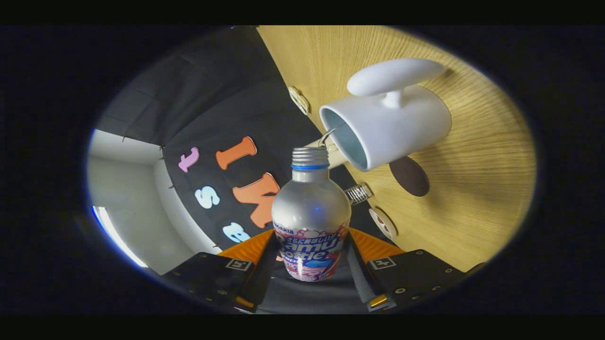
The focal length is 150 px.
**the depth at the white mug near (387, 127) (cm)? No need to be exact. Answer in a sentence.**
In this image, the depth of the white mug near (387, 127) is roughly 7 cm.

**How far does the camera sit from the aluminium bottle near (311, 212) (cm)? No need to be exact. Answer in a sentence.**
The aluminium bottle near (311, 212) sits 10 cm from the camera.

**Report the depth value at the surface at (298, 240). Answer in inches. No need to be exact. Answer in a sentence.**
The estimated depth of the surface at (298, 240) from the camera is 4 in.

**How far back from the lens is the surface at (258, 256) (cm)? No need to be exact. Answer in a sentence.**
In this image, the depth of the surface at (258, 256) is roughly 9 cm.

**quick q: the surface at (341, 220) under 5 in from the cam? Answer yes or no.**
yes

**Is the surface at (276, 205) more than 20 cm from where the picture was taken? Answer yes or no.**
no

